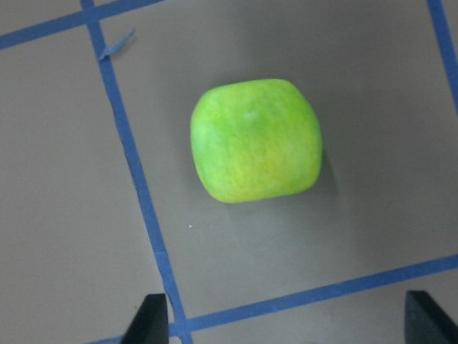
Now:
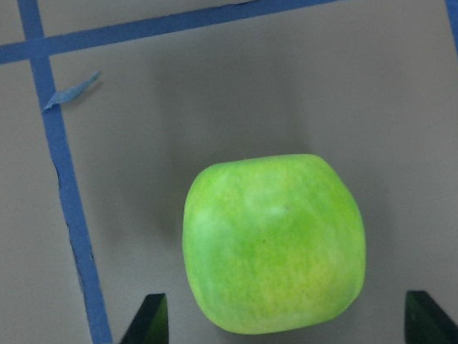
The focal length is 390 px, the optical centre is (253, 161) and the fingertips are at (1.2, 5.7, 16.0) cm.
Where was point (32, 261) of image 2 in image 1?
[100, 169]
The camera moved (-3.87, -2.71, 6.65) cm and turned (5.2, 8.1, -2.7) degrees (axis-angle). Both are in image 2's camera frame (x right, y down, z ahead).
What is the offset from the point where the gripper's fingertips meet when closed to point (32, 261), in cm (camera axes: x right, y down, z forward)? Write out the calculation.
In image 1: (100, 169)
Lens distortion: small
With the camera's turn undone = (100, 169) rotated by (-5.2, -8.1, 2.7) degrees = (30, 197)
Parallax in y = 197 - 261 = -64 px
Pixels from centre = 197 - 161 = 36 px
Depth = (focal length * move down - pixels from centre * move ahead) / parallax = (390 * (-2.71) - 36 * 6.65) / (-64) = (-1056.9 - 239.4) / (-64) = -1296.3 / (-64) = 20.3 cm
Right of the camera = (x - centre x) * depth / focal length = (32 - 253) * 20.3 / 390 = -11.5 cm
Down from the camera = (y - centre y) * depth / focal length = (261 - 161) * 20.3 / 390 = 5.2 cm
Offset = (right, down, depth) - fingertips = (-11.5, 5.2, 20.3) - (1.2, 5.7, 16.0) = (-12.7, -0.5, 4.3) cm
If I closed now, would that point be between the fingertips? no
